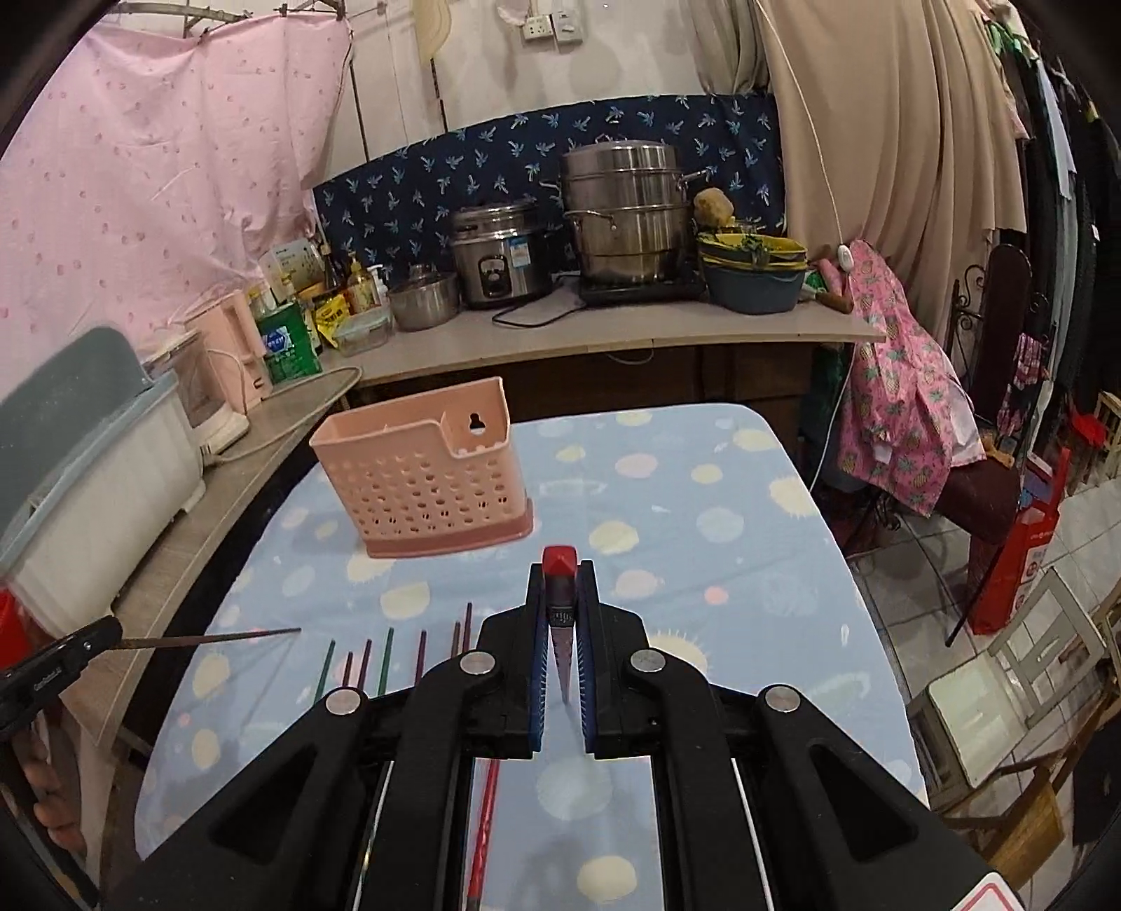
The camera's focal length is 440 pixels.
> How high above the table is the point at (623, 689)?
Its height is 22.5 cm.
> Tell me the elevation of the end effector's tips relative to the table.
I'd estimate 19.0 cm.
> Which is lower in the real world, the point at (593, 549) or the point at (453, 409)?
It's the point at (593, 549).
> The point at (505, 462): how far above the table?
Its height is 8.5 cm.
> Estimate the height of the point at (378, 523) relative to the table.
Its height is 4.3 cm.
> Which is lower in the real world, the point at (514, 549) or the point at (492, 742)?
The point at (514, 549) is lower.
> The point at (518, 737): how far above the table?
It's 22.9 cm up.
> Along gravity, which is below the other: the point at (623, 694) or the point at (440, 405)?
The point at (440, 405) is lower.
